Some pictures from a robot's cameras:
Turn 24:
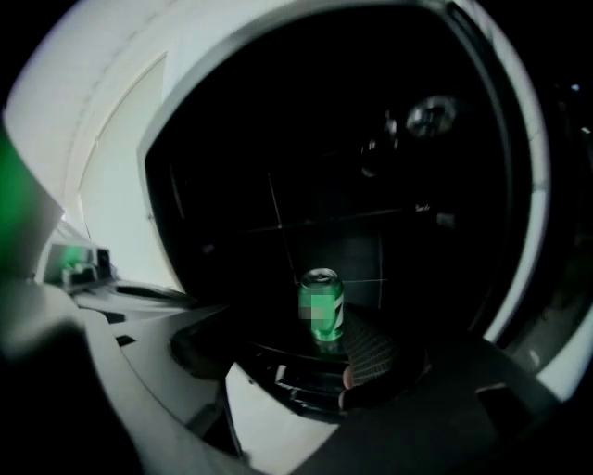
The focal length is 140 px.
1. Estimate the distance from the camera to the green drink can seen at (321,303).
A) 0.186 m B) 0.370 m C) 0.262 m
A
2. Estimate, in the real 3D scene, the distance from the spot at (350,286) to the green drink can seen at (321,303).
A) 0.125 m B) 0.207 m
B
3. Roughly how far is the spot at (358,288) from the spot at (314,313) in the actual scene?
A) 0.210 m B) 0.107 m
A
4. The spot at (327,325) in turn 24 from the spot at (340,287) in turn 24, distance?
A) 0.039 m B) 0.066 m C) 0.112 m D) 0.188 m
B
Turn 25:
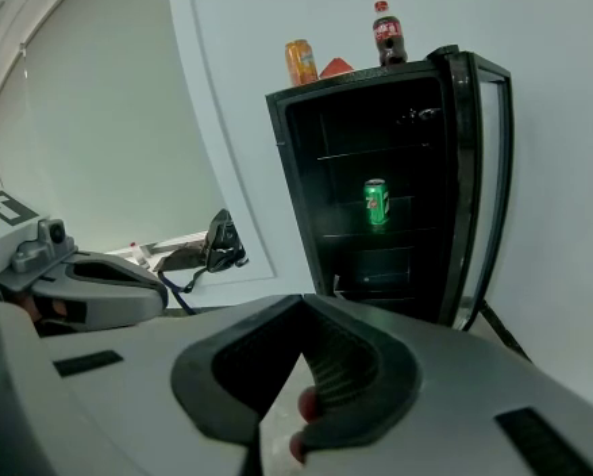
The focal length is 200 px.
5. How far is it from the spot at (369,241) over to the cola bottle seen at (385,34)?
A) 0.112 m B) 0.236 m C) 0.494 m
C
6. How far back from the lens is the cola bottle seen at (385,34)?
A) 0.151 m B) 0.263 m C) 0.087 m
B
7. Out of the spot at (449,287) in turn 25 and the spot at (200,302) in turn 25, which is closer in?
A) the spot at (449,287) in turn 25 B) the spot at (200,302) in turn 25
A
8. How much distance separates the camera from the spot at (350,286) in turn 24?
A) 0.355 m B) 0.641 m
A
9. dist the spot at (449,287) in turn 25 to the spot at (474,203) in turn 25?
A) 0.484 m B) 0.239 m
B
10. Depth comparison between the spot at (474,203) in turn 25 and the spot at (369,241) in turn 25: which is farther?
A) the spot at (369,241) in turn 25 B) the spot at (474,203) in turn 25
A
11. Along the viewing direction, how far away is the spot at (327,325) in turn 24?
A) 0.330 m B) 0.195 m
B
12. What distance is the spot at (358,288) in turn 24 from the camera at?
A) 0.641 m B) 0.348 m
B
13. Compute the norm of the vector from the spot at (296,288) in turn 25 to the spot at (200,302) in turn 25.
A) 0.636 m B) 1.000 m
A
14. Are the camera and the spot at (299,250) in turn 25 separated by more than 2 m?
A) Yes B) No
B
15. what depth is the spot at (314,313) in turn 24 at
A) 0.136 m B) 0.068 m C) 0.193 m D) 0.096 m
C
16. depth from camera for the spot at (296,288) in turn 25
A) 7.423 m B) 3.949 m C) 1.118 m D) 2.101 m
C
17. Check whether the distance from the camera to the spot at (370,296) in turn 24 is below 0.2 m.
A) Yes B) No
B
